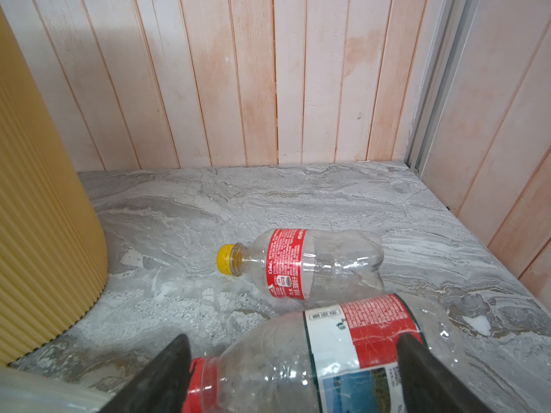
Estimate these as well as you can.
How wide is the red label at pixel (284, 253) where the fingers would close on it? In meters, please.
I'd estimate 0.031 meters.
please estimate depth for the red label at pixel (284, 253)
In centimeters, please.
Depth: 21.5 centimeters.
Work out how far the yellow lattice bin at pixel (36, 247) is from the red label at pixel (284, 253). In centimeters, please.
Just about 18.6 centimeters.
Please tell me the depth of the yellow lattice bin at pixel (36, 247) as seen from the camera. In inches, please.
I'd estimate 7.0 inches.
